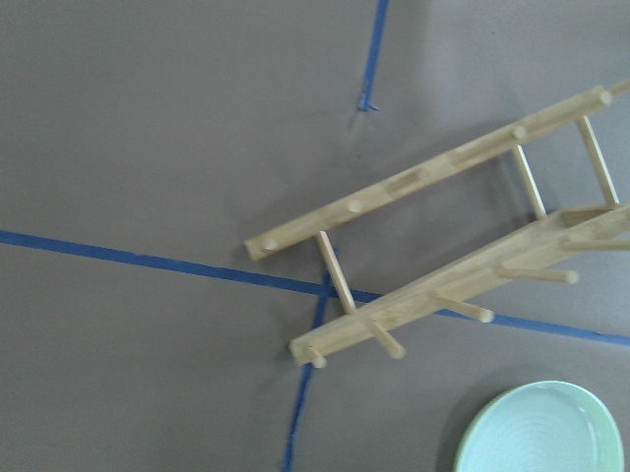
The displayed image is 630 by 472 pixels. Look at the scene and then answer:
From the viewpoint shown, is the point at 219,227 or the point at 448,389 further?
the point at 448,389

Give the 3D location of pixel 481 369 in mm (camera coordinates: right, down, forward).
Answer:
(157, 123, 431)

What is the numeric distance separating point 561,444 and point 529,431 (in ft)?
0.134

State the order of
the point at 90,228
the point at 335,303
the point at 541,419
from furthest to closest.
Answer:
the point at 541,419 → the point at 335,303 → the point at 90,228

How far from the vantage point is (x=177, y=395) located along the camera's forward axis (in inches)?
14.63

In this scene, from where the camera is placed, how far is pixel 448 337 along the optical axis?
0.424 m

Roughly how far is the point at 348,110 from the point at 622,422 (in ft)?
1.377

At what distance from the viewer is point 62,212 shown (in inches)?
14.02

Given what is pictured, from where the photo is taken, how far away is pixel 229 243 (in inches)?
15.05

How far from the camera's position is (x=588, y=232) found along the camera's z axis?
368mm

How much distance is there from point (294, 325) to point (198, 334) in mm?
80

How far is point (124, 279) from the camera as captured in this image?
365 millimetres

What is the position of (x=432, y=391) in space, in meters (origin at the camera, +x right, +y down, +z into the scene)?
(0.108, 0.141, 0.420)

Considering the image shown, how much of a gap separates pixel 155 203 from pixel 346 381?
222 mm

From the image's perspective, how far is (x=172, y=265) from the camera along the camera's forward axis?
372 mm

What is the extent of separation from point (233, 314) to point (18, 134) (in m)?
0.217

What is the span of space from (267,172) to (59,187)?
0.163 m

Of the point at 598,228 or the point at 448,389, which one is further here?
the point at 448,389

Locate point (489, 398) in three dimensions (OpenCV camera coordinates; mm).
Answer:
(165, 151, 432)

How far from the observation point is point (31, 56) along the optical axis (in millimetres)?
354

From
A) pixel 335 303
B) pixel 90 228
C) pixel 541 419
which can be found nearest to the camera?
pixel 90 228

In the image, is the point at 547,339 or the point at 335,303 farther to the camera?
the point at 547,339

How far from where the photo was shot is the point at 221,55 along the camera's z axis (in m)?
0.386
